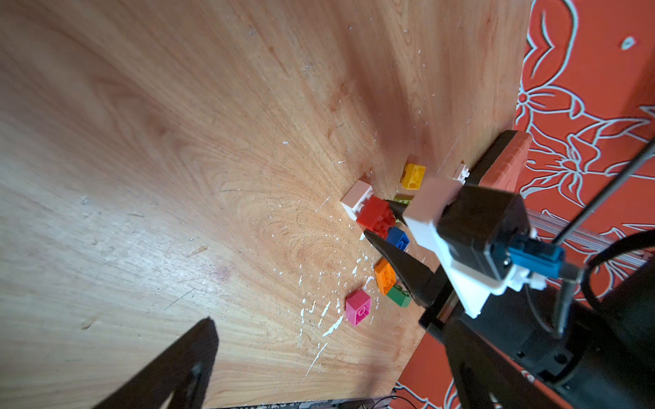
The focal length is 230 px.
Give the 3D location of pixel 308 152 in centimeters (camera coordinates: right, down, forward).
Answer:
(-1.6, -4.2, 19.9)

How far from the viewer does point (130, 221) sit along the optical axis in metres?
0.135

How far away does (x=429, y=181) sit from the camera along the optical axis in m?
0.122

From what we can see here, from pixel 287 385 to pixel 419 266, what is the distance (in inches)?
9.65

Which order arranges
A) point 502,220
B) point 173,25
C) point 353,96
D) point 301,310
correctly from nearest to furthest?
point 502,220 → point 173,25 → point 353,96 → point 301,310

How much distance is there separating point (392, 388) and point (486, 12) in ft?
2.766

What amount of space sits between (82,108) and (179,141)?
0.132ft

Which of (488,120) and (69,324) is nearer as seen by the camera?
(69,324)

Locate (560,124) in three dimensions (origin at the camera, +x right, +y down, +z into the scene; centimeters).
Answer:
(55.3, -17.8, 54.3)

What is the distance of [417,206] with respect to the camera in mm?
118

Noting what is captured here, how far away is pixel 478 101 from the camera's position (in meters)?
0.388

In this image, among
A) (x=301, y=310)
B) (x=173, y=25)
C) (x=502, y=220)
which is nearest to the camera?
(x=502, y=220)

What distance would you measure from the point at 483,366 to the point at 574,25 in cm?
61.9

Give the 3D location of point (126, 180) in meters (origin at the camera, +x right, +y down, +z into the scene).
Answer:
(-0.109, -0.012, 0.128)

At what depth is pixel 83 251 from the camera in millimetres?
127

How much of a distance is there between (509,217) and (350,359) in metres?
0.411

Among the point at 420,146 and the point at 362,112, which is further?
the point at 420,146

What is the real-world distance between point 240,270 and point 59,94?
0.472 feet

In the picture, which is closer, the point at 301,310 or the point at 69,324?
the point at 69,324

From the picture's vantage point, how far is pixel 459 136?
387mm

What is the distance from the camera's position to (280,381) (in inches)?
11.73

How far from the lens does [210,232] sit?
169mm

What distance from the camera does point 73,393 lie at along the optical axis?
0.493 ft
